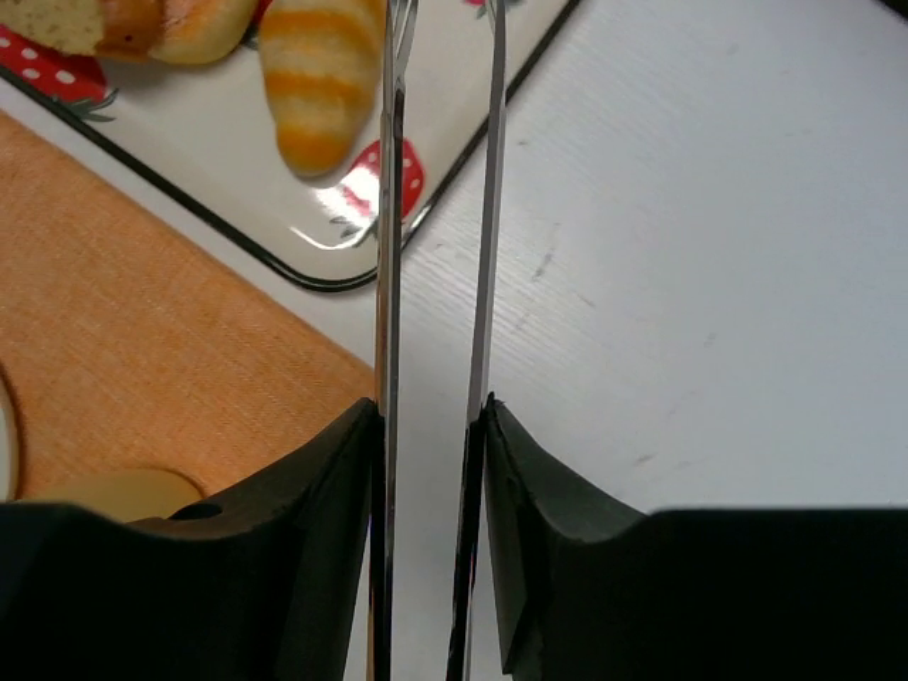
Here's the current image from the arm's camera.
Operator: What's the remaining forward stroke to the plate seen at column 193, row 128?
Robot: approx. 0.207 m
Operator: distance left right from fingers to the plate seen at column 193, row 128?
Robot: 0.141 m left
